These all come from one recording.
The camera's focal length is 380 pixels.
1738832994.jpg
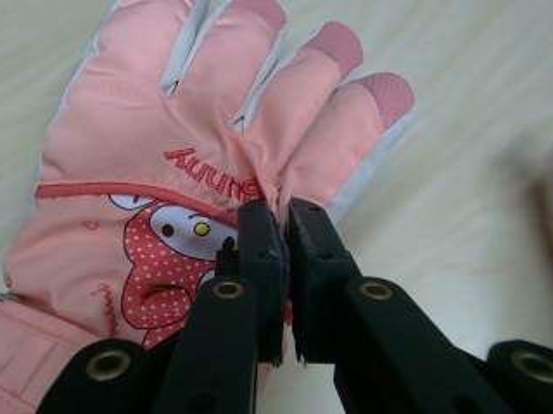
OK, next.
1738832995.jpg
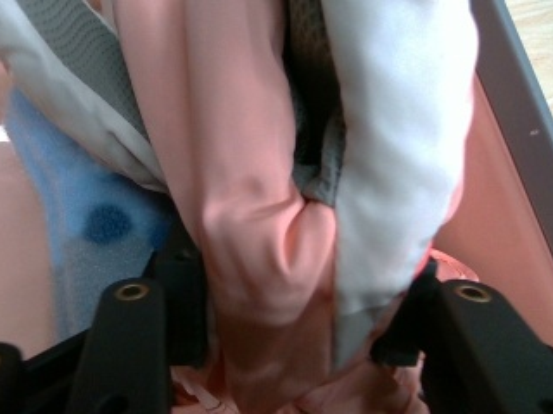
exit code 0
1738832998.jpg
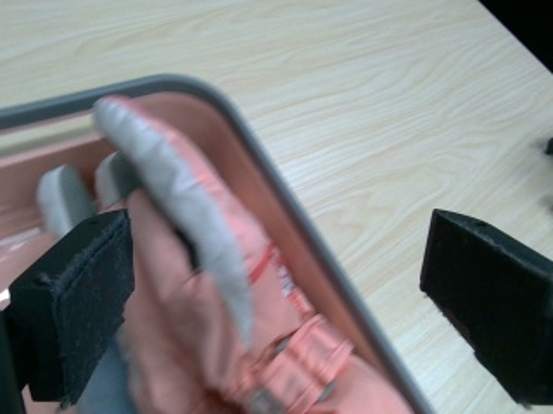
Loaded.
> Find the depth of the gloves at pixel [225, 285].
about 15.5 centimeters
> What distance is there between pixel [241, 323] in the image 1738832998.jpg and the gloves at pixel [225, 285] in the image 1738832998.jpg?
about 1.7 centimeters
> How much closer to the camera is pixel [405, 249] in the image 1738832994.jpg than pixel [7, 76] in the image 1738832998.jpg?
12.2 centimeters
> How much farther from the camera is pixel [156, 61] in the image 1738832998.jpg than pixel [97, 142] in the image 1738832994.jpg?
19.8 centimeters
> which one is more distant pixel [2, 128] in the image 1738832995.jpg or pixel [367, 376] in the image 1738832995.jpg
pixel [2, 128] in the image 1738832995.jpg
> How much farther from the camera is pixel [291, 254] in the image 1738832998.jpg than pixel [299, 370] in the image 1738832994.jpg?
7.8 centimeters
